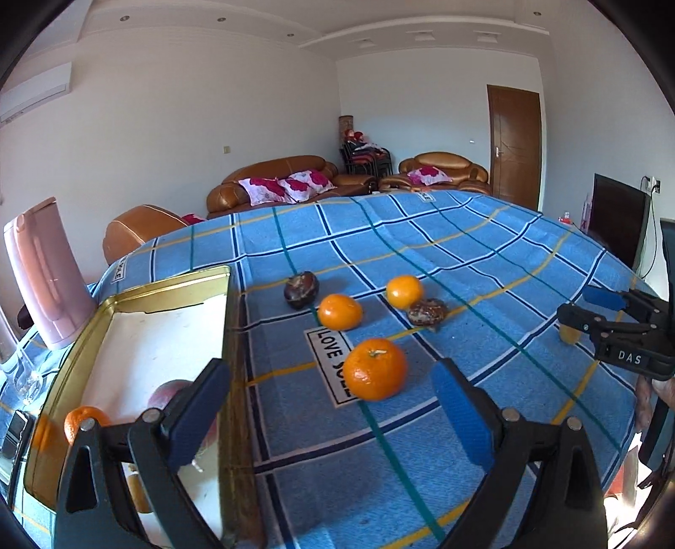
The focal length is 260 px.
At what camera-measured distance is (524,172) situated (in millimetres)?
2877

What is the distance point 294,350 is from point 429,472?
155 mm

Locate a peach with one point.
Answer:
(170, 392)

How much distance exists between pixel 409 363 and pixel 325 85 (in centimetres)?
472.4

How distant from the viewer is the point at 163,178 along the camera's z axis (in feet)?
6.391

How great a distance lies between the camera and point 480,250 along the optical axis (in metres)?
0.369

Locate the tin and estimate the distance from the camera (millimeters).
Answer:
[168, 287], 282 millimeters

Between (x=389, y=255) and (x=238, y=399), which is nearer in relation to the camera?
(x=238, y=399)

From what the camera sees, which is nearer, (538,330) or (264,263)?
(538,330)

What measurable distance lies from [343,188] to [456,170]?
169.6 centimetres

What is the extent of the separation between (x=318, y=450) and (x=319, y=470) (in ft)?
0.049

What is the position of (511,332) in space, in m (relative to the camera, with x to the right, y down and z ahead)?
(0.182, 0.043, 0.209)

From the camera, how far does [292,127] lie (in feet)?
10.242

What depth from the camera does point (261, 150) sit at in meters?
2.825

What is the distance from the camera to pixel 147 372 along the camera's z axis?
202 mm

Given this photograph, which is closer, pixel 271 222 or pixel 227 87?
pixel 271 222

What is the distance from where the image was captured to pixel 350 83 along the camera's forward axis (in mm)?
3498

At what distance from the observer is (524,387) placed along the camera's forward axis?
0.156 m

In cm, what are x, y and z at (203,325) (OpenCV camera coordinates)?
(-14.2, 4.1, 26.4)
